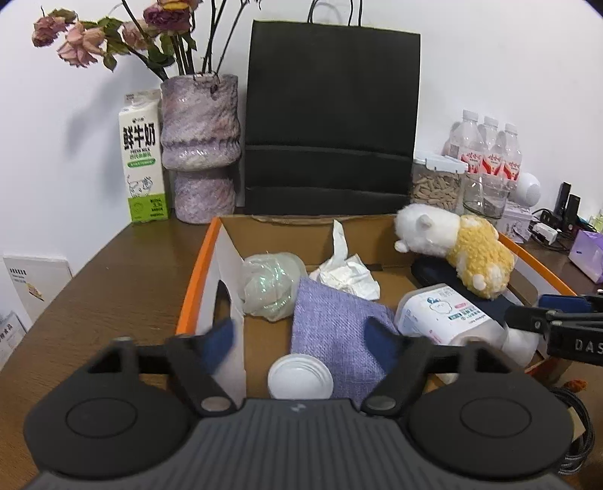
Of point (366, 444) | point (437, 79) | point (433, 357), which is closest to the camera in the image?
point (366, 444)

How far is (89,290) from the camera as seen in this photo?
0.274m

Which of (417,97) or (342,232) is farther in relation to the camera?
(417,97)

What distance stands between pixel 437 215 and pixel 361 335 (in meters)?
0.147

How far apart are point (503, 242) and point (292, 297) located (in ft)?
0.853

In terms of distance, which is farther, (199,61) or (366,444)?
(199,61)

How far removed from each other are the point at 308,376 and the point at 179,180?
38.0 cm

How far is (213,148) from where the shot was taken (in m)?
0.386

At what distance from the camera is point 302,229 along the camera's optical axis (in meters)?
0.306

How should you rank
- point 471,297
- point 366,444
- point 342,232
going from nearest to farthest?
point 366,444
point 471,297
point 342,232

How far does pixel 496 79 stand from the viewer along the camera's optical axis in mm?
408

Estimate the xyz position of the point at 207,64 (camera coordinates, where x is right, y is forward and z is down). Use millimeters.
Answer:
(-131, 324, -270)

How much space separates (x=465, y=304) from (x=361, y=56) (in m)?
0.354

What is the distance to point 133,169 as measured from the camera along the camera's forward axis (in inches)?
16.06

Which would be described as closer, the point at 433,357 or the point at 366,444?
the point at 366,444

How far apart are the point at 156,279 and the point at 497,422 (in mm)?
341

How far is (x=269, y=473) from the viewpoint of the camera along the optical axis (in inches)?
1.52

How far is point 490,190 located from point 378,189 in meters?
0.240

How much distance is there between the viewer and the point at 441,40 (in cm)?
38.2

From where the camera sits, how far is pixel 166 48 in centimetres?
29.9

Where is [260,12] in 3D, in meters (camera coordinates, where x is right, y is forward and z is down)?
(-0.070, 0.367, -0.431)

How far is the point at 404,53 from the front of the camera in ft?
1.034

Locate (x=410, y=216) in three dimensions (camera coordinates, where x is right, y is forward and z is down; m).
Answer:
(0.112, 0.266, -0.036)
